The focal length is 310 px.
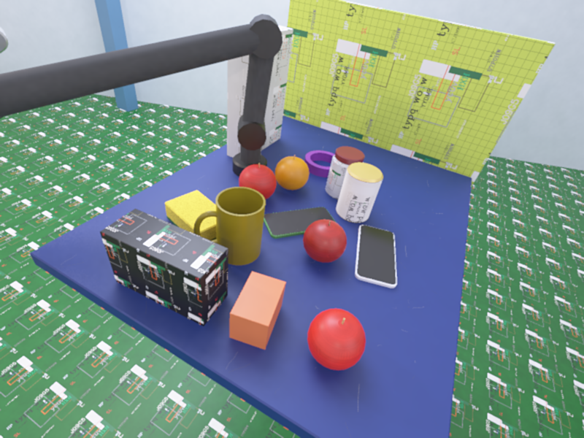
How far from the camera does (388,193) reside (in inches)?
30.98

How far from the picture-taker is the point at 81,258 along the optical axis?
504mm

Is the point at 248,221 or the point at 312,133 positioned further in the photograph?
the point at 312,133

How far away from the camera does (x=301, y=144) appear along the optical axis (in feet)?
3.085

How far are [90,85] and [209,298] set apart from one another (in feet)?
1.151

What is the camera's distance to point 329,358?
38.3 cm

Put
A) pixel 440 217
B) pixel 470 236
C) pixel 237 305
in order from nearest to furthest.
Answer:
1. pixel 237 305
2. pixel 440 217
3. pixel 470 236

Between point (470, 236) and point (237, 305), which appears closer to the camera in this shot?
point (237, 305)

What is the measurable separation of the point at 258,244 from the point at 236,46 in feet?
1.143

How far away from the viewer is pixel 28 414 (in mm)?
1081

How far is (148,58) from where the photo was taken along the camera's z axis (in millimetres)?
480

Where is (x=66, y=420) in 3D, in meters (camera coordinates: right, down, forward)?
(-0.780, 0.697, 1.081)

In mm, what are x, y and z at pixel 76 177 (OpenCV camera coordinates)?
(-1479, -288, 2147)

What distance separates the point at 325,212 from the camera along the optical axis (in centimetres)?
67.5

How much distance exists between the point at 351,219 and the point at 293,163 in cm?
17.7

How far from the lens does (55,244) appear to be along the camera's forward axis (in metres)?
0.519

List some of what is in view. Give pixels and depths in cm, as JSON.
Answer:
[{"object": "phone", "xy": [293, 221], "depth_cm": 63.7}, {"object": "can", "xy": [358, 192], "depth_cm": 62.3}]

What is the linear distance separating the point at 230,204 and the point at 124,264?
0.613 feet
